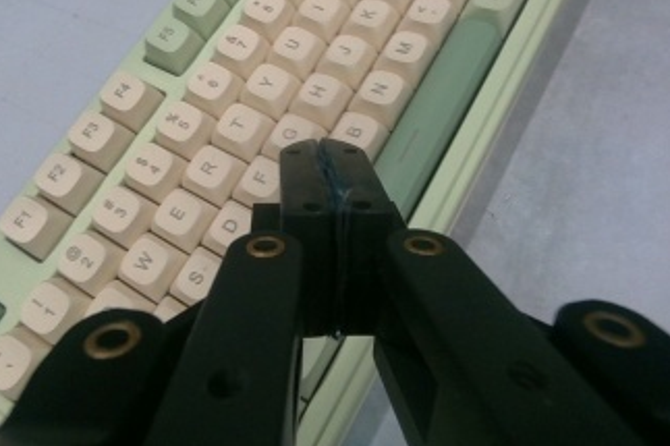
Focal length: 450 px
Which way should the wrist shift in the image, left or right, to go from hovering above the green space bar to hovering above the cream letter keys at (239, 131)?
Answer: Left.
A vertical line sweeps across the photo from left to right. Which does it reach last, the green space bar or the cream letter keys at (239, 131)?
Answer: The green space bar.
